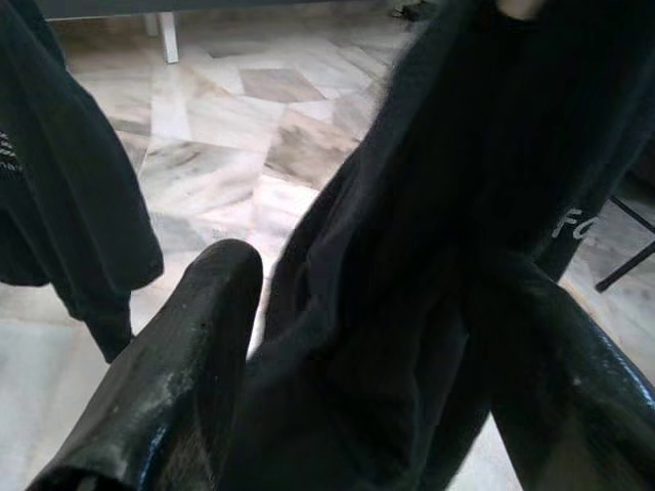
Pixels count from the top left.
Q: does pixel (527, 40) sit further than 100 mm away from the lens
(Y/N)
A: N
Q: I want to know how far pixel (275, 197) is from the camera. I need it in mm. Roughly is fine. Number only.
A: 1105
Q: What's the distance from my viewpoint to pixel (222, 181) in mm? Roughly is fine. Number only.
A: 1116
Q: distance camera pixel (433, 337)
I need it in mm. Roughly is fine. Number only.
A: 97
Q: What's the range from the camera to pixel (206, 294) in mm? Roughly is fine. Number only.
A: 69
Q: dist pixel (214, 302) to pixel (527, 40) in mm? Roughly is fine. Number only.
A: 76
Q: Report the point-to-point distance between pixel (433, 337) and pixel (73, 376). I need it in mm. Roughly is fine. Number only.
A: 840
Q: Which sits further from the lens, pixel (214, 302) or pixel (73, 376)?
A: pixel (73, 376)
